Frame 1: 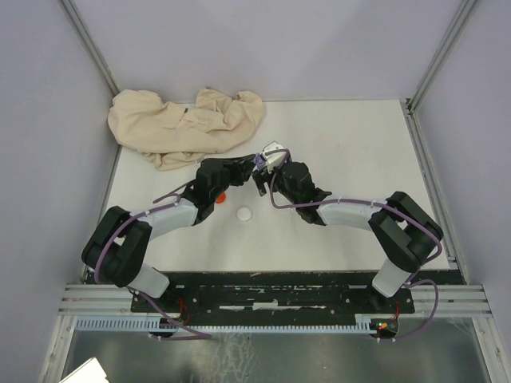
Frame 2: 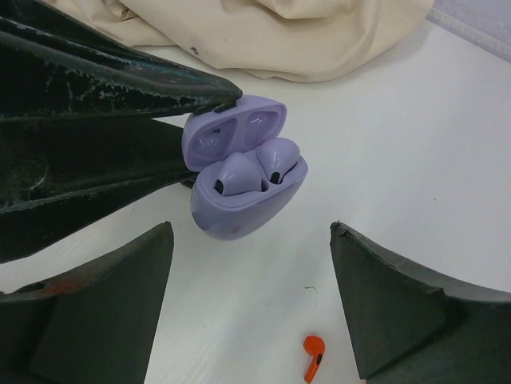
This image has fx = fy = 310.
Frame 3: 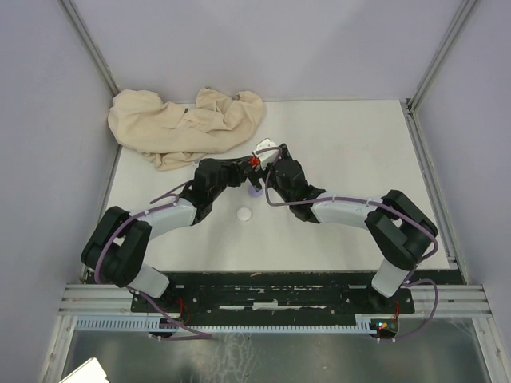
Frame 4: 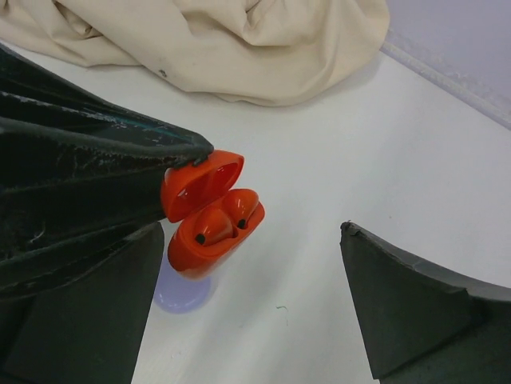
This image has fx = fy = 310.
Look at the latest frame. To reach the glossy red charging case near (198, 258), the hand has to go left.
